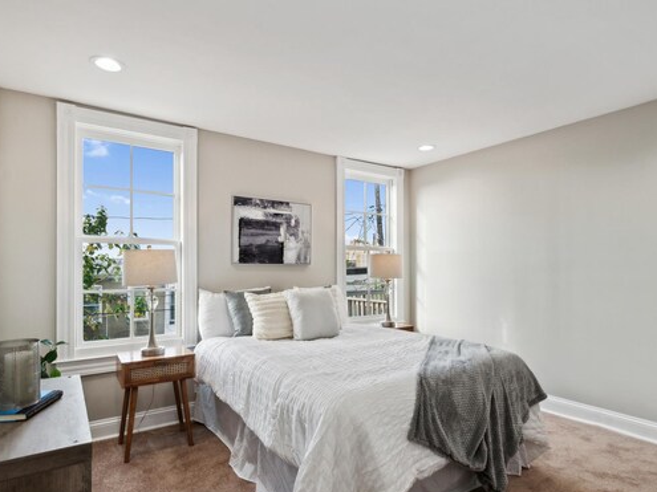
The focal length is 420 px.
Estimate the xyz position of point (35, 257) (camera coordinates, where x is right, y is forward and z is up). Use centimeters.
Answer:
(-206, 289, -8)

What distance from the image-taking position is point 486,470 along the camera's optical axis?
7.43 feet

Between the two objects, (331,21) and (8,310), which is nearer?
(331,21)

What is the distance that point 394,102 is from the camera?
10.1ft

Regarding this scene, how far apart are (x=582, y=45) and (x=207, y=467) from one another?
132 inches

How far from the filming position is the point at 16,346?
1.40 metres

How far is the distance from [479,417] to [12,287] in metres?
3.08

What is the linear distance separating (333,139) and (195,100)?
4.62 ft

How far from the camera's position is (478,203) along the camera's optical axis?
4.36m

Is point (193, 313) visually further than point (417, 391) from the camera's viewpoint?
Yes

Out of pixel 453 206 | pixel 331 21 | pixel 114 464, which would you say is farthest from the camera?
pixel 453 206

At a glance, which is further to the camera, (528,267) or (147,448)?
(528,267)

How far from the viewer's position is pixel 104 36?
217 centimetres

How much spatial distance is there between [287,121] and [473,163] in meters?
2.12

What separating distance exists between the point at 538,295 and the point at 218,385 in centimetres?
289

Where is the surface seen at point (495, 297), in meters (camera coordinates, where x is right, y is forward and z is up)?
(1.66, 4.17, -0.51)

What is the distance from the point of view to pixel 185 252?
11.5 ft

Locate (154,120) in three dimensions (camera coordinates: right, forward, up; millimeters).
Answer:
(-1432, 3391, 1039)

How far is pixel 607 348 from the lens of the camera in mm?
3397

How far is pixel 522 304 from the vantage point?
396 centimetres

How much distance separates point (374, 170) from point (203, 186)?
2.08m

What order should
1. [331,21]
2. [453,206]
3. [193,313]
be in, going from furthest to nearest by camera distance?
[453,206], [193,313], [331,21]

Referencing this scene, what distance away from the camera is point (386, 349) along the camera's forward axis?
2847 millimetres
